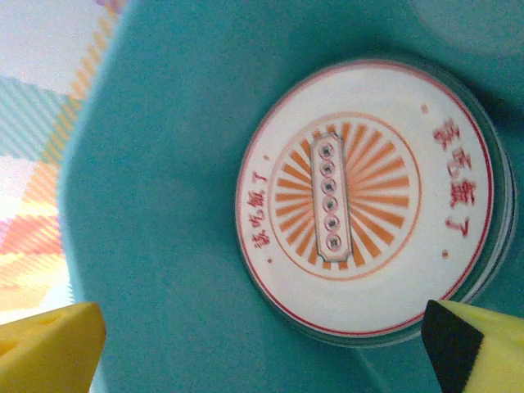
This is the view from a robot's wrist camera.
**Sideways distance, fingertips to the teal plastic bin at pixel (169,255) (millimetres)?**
That's 60 mm to the left.

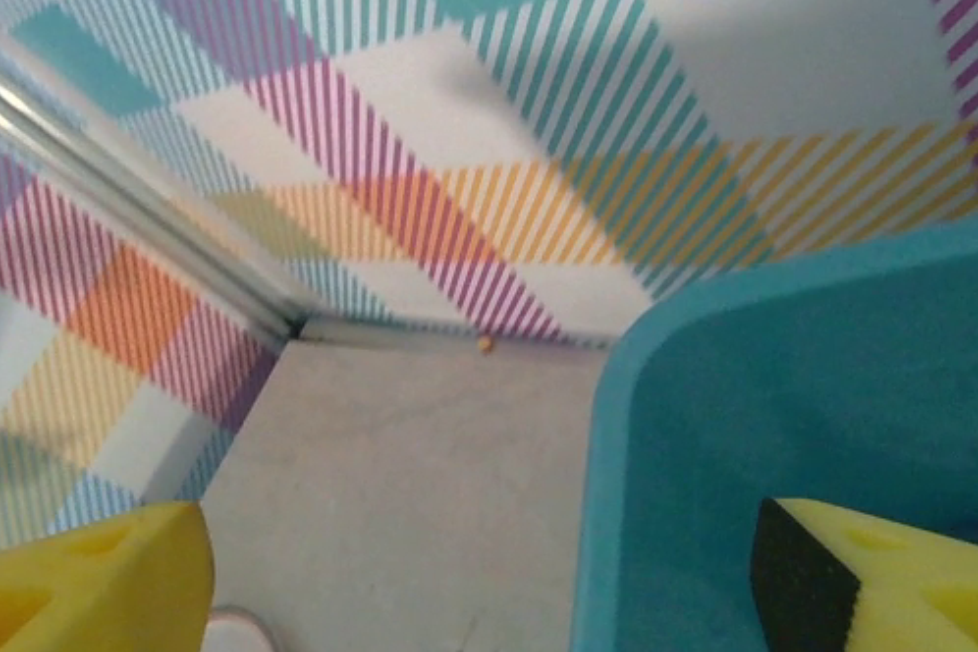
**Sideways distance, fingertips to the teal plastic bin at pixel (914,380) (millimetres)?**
That's 147 mm to the right.

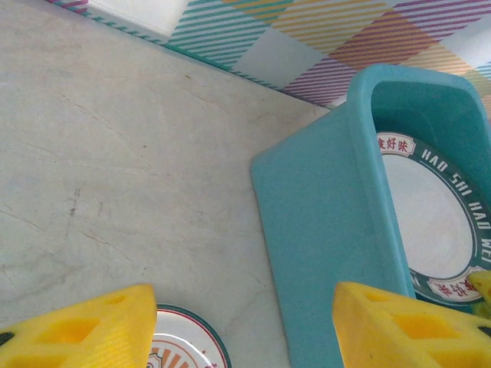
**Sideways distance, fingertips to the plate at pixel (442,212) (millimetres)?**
That's 220 mm to the right.

